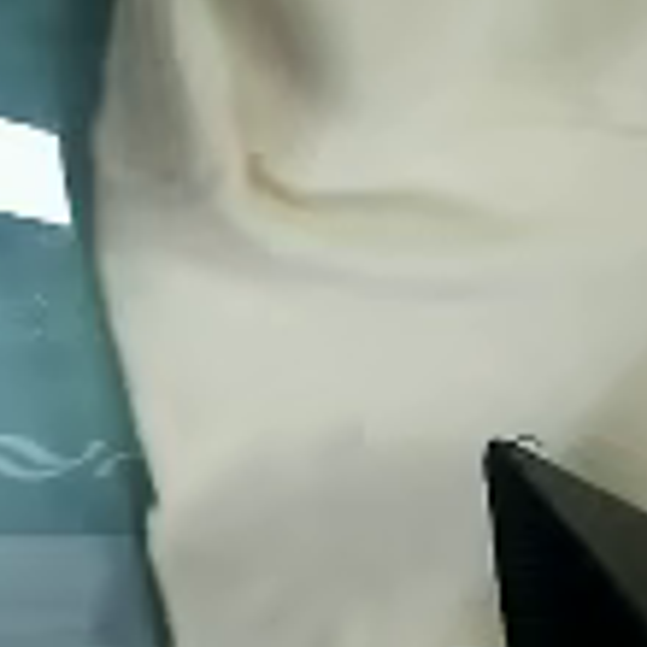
### What's the depth of the surface at x=126, y=402 in this frame (cm)? Answer in a sentence.
The z-distance from the camera to the surface at x=126, y=402 is 24.1 cm.

### Estimate depth: the surface at x=467, y=385. (Unit: cm) Answer in a sentence.
The distance from the camera to the surface at x=467, y=385 is 28.8 cm.

### 32 cm: is the surface at x=226, y=179 farther than that from the camera?
no

### Between the surface at x=55, y=238 and the surface at x=479, y=338, which is nearer the lens? Answer in a sentence.
Between the surface at x=479, y=338 and the surface at x=55, y=238, the one more in the foreground is the surface at x=55, y=238.

### The surface at x=320, y=220 and the surface at x=297, y=514: how much farther off is the second one (cm)? Answer in a sentence.
Measured from the camera, the surface at x=297, y=514 sits behind the surface at x=320, y=220 by 6.9 cm.

